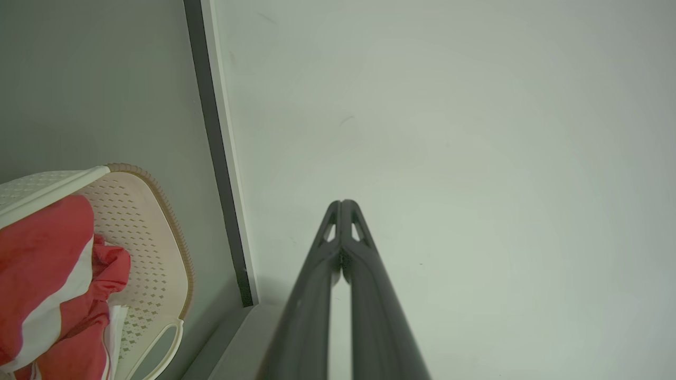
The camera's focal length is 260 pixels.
<question>Is the wall at (475, 131) more than 30 centimeters from where the picture was taken?</question>
<answer>Yes</answer>
<question>What's the camera's distance to pixel (526, 363), in cm? No need to be exact.</question>
<answer>62</answer>
<question>Find the distance between pixel (420, 240) and the camera. In cm, please. No need to be exact.</question>
<answer>62</answer>
<question>Along the viewing direction, how far away is pixel (83, 131), in cm? No need to be exact.</question>
<answer>34</answer>
<question>Pixel (384, 157) is how far from the camera, in cm? No need to be exact.</question>
<answer>57</answer>
<question>Checking: how far is pixel (511, 47) from my camera right now, in cm? No need to be exact.</question>
<answer>42</answer>
<question>Depth of pixel (593, 28) from the viewer, in cm? No need to be exact.</question>
<answer>37</answer>
<question>Depth reading at pixel (275, 177), in cm? No need to be exact.</question>
<answer>65</answer>
